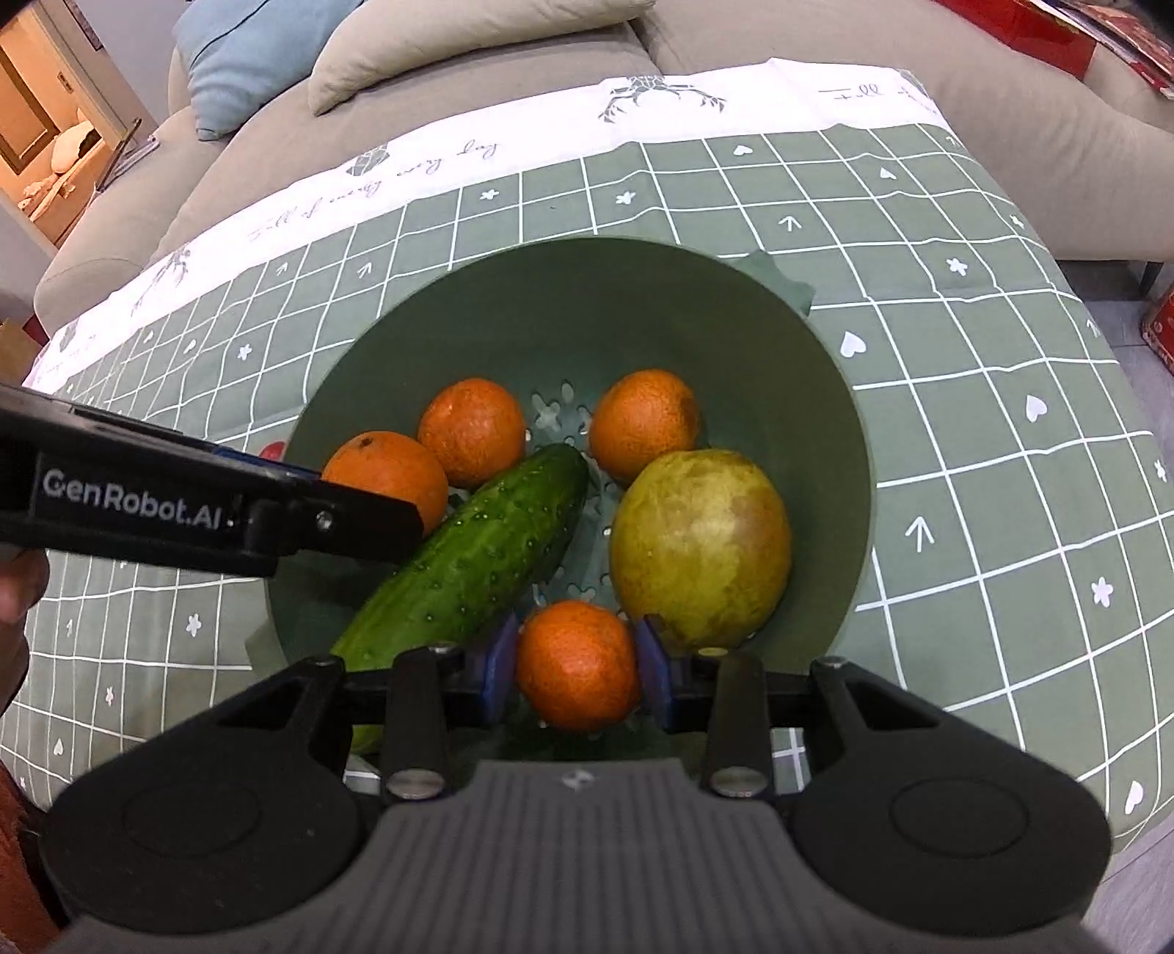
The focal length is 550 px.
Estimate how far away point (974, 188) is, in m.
0.269
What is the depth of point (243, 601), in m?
0.256
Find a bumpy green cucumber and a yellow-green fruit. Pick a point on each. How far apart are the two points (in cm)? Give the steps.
Bumpy green cucumber: pixel (511, 531), depth: about 17.9 cm
Yellow-green fruit: pixel (698, 528), depth: about 15.9 cm
Offset in the image plane: about 5.7 cm
Depth offset = 17.9 - 15.9 = 2.0 cm
Total distance = sqrt(offset in the image plane^2 + depth offset^2) = sqrt(5.7^2 + 2.0^2) = 6.0 cm
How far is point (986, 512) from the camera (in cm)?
19.2
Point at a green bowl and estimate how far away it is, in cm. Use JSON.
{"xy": [548, 319], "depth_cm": 22.1}
